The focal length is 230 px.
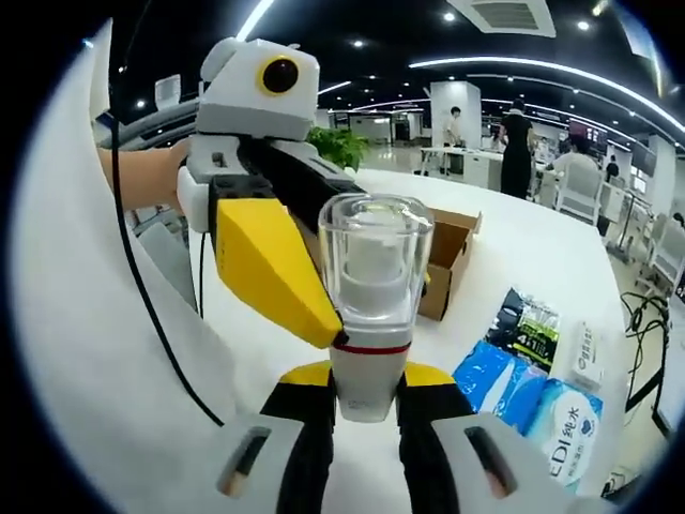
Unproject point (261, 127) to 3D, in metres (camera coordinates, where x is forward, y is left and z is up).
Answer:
(0.109, 0.060, 0.081)

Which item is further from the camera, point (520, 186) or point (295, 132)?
point (520, 186)

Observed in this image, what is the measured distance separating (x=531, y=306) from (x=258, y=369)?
43.9 cm

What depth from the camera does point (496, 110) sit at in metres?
4.227

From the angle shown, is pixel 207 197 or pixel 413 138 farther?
pixel 413 138

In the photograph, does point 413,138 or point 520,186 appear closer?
point 520,186

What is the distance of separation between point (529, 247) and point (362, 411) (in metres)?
0.584

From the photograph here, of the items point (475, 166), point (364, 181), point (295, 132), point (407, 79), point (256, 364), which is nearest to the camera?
point (295, 132)

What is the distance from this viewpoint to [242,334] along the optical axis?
313mm

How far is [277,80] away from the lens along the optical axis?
0.300ft

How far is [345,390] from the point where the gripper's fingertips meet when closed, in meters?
0.047

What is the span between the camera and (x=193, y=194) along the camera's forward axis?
0.209 ft

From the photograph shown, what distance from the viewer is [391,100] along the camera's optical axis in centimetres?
483.0

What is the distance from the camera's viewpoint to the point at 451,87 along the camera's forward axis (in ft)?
12.905

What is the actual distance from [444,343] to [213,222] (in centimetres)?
29.8

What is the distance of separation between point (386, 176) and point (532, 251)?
0.943 meters

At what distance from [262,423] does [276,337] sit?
0.929 feet

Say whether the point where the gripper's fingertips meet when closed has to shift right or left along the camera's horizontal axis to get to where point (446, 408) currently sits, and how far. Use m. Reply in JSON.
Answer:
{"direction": "right", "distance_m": 0.020}

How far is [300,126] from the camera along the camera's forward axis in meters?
0.125

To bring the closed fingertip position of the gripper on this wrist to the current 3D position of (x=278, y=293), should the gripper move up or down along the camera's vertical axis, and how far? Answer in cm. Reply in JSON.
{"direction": "up", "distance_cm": 4.8}

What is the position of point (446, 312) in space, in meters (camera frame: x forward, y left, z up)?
(0.328, -0.134, -0.078)

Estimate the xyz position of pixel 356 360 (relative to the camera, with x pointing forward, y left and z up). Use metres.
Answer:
(0.074, 0.001, -0.034)

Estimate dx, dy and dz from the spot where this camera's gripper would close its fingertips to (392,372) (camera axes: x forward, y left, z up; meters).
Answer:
(-0.050, -0.001, 0.014)

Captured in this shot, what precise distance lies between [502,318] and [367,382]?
1.010 ft

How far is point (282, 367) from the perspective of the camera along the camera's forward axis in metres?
0.263

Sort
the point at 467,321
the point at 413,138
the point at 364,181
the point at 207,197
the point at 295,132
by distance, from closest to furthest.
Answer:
the point at 207,197 < the point at 295,132 < the point at 467,321 < the point at 364,181 < the point at 413,138

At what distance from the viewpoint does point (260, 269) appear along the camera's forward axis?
0.170 feet
